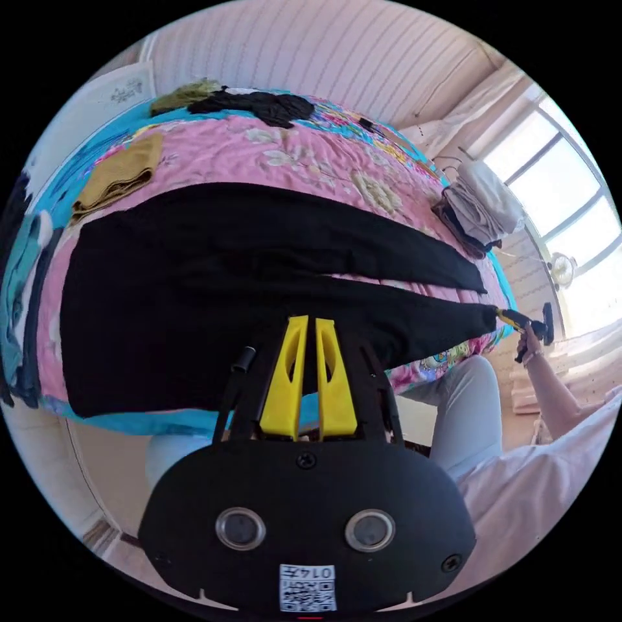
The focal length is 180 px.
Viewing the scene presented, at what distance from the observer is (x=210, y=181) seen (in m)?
0.29

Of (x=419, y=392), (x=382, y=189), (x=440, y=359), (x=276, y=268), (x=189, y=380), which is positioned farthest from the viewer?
(x=419, y=392)

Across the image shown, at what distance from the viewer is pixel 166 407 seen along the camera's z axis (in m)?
0.19

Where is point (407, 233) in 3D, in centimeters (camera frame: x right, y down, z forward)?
(25.2, -22.5, 42.0)

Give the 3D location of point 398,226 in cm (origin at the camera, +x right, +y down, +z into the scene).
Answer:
(22.2, -24.0, 41.5)

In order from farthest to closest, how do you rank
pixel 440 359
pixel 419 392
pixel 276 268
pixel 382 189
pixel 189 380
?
pixel 419 392, pixel 382 189, pixel 440 359, pixel 276 268, pixel 189 380

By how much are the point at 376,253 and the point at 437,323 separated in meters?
0.22

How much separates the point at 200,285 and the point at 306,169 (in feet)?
1.45

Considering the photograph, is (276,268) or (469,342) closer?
(276,268)

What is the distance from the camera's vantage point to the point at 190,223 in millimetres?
230

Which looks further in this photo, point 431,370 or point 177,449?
point 431,370

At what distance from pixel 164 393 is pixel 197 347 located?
0.09 m

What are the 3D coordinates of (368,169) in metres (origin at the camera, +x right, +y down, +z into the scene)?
(0.205, -0.549, 0.525)

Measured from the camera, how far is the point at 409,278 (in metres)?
0.38

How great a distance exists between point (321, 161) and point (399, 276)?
1.455ft

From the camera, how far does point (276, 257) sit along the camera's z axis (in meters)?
0.27

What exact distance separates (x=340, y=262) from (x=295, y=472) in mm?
315

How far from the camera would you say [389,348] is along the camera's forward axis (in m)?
0.31

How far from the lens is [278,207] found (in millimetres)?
296

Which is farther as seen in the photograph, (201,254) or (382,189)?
(382,189)

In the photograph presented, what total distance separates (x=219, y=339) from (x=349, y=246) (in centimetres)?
27.6

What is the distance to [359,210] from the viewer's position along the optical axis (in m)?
0.38

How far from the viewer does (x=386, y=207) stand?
474 mm
